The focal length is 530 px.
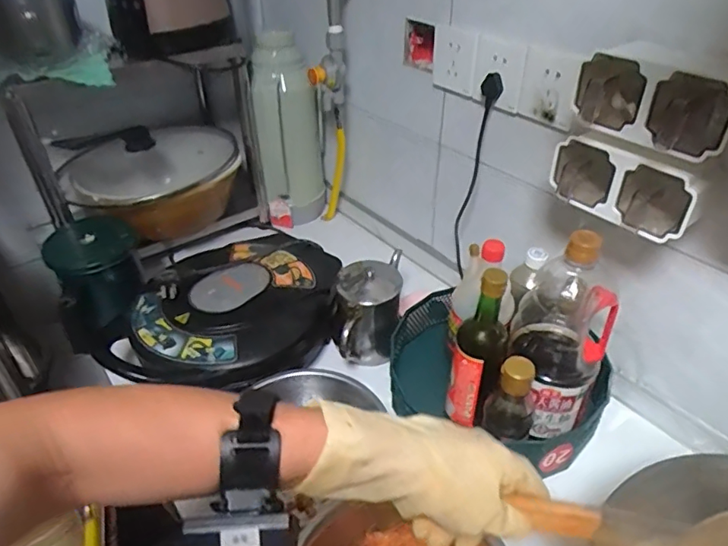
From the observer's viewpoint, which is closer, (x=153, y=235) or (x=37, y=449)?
(x=37, y=449)

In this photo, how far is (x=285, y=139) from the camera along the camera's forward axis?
114.7 centimetres

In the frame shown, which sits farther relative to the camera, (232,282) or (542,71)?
(232,282)

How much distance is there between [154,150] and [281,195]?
0.905 feet

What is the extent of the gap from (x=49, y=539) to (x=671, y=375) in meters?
1.32

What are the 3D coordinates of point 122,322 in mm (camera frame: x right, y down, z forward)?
(-372, 77, 820)

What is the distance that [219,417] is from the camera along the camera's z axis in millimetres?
328

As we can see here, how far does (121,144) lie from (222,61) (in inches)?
9.90

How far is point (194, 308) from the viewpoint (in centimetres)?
78.3

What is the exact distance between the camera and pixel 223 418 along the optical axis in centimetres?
32.8

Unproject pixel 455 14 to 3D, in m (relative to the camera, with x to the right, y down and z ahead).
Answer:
(0.138, -0.391, 0.804)

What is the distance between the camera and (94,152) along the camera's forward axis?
102.9cm

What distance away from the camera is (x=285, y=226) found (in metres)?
1.20

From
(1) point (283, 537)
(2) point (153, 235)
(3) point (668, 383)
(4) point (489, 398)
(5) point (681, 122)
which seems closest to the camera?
(1) point (283, 537)

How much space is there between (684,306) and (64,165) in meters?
1.12

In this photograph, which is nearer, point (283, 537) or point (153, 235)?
point (283, 537)

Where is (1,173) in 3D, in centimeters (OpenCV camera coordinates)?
(-67.3, -18.4, 98.7)

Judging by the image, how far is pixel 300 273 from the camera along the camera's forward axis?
0.89m

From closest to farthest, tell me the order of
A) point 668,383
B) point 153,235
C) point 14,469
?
point 14,469 < point 668,383 < point 153,235

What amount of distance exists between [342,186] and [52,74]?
23.81 inches

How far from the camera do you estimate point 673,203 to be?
57.1 centimetres

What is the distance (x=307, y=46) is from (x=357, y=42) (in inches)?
4.21

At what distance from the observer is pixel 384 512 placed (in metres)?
0.60
